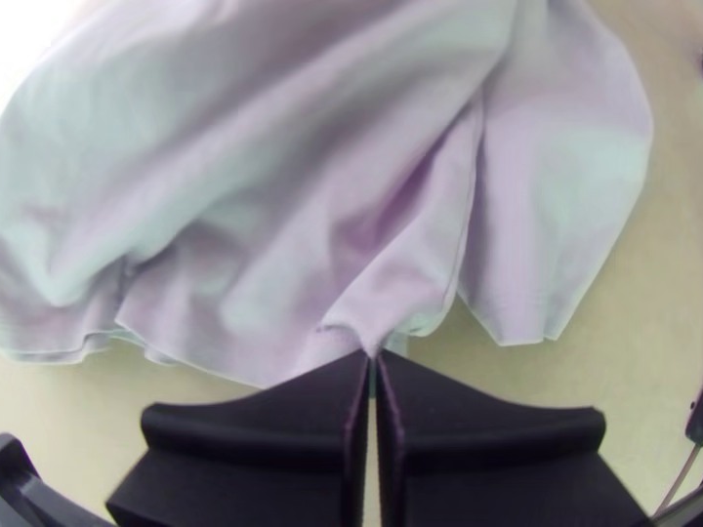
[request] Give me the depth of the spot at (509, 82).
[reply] 14.0 centimetres
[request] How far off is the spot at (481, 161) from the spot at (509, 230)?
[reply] 3.3 centimetres
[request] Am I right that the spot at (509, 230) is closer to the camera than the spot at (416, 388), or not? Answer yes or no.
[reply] No
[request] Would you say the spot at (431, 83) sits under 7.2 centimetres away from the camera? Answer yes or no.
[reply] No
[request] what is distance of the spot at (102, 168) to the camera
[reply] 12.9 centimetres
